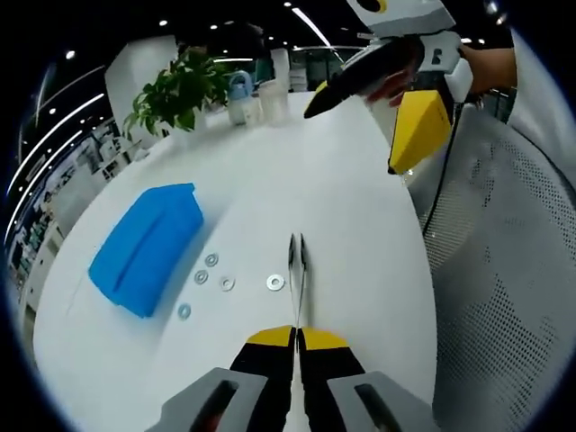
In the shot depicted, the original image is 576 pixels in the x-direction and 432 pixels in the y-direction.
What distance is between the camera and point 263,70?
4.149 ft

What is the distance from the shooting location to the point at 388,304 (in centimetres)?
14.4

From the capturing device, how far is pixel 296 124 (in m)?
0.494

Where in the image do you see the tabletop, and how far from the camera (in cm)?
(350, 206), 22.9 cm

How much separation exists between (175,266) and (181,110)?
49.8 centimetres

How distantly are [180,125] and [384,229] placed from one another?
60.7cm

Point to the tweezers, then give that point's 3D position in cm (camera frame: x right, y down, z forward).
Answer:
(292, 256), at (-0.5, 2.4, 19.0)

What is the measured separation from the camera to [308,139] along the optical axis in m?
0.393

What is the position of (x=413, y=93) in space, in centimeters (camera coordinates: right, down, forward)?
(5.8, -7.0, 6.2)

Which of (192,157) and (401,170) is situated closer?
(401,170)

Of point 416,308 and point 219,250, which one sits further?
point 219,250

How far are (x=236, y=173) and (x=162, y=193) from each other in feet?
0.454

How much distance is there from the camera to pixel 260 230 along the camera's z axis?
21.8cm

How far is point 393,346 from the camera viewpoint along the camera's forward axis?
11.9cm

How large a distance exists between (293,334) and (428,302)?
130 mm

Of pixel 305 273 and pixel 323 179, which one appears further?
pixel 323 179

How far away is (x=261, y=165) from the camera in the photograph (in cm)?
33.1

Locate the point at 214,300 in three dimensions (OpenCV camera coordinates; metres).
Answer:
(-0.081, 0.066, 0.164)

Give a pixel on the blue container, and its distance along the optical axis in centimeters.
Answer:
(144, 247), 14.4 centimeters

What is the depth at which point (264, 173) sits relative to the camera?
0.308 metres
